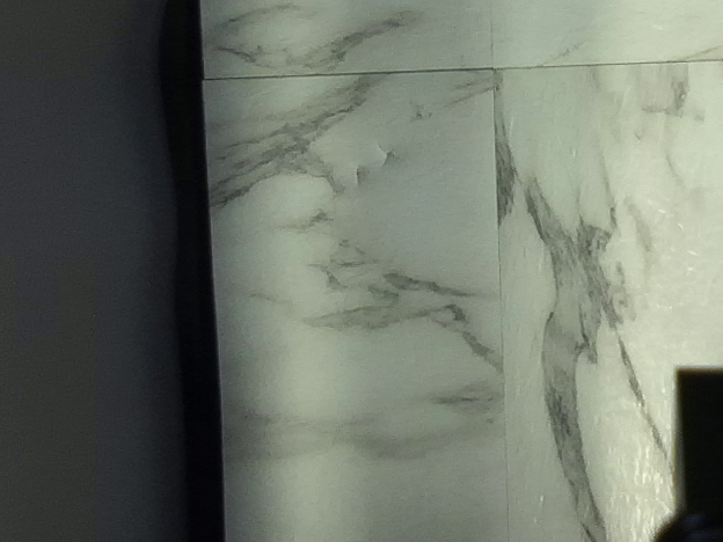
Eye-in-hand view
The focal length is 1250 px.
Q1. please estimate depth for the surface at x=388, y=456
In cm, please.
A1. Around 67.1 centimeters.

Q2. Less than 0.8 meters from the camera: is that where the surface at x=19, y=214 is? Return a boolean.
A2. True

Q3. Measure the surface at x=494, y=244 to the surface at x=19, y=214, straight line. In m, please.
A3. Around 0.220 meters.

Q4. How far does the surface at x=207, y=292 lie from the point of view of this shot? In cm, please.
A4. Around 70.2 centimeters.

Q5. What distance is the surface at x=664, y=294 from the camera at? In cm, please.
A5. Around 61.7 centimeters.

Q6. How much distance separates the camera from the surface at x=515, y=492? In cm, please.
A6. Around 64.8 centimeters.

